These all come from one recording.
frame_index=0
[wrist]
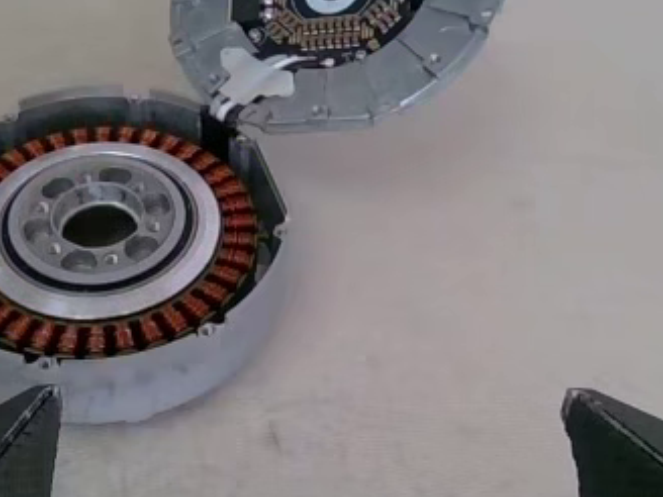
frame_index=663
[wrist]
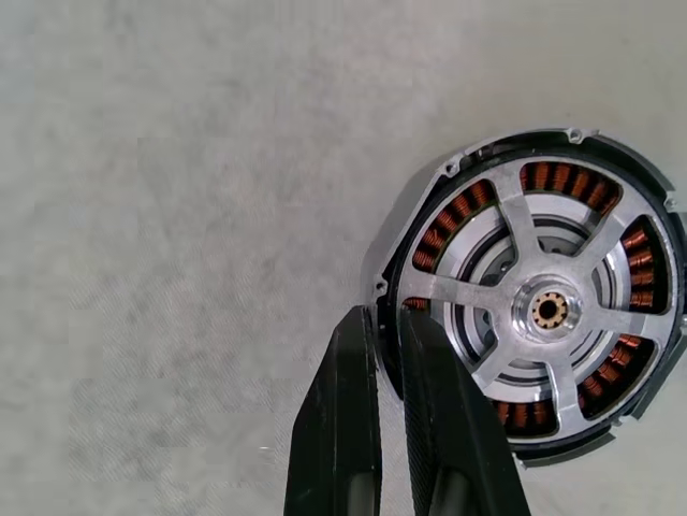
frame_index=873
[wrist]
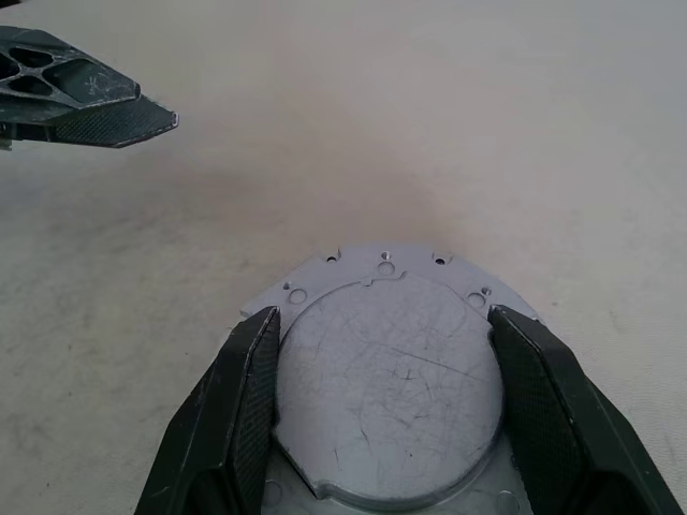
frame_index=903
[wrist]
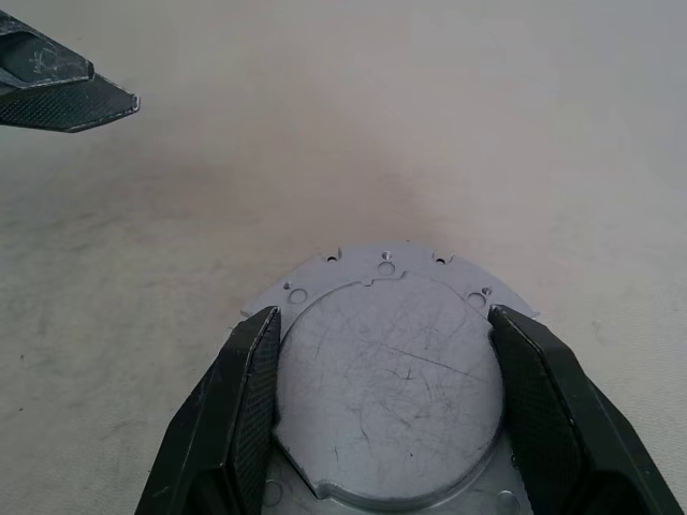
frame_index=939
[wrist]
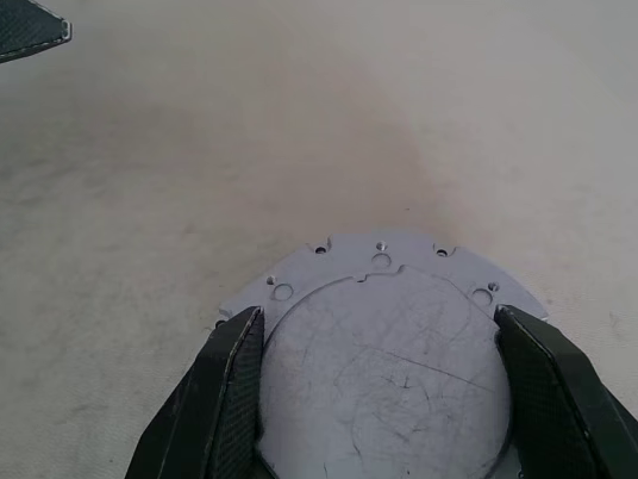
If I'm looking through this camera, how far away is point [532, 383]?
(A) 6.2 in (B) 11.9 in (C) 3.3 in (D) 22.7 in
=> C
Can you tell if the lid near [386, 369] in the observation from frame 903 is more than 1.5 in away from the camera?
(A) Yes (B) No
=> A
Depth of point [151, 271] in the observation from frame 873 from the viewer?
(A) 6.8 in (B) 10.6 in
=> A
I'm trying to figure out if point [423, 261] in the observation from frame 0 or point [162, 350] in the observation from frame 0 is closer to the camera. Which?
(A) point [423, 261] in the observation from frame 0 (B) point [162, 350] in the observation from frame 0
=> B
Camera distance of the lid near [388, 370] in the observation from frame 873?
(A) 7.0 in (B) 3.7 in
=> B
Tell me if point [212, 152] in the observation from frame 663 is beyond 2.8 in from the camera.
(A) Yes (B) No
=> A
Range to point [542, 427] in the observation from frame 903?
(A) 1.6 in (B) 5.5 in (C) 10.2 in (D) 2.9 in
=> D
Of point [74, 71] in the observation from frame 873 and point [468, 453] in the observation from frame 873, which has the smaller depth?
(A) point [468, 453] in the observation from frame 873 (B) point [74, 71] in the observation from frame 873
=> A
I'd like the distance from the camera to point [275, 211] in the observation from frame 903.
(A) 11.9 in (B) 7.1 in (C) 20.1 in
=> B
